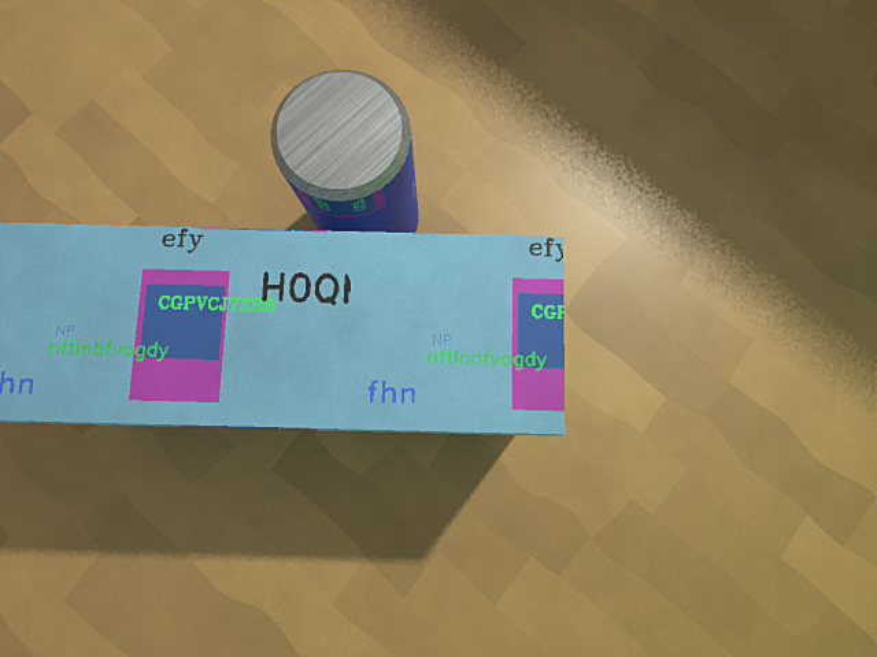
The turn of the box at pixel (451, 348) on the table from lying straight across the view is 1°.
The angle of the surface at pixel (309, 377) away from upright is 90°.
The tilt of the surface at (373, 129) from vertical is 90°.
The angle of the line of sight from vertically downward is 9°.
